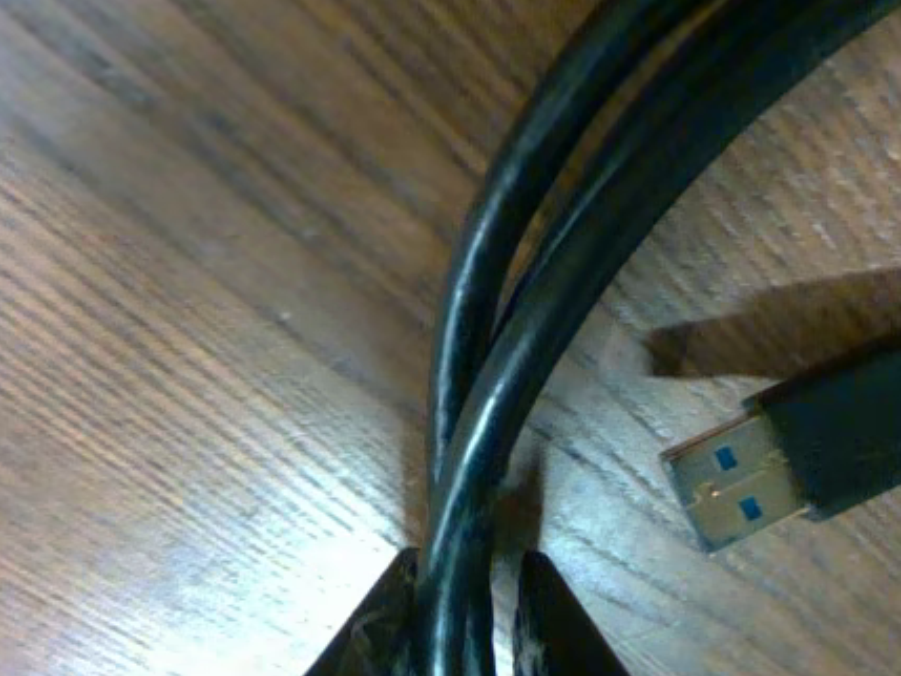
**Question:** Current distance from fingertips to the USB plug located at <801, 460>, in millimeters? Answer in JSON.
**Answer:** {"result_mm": 46}

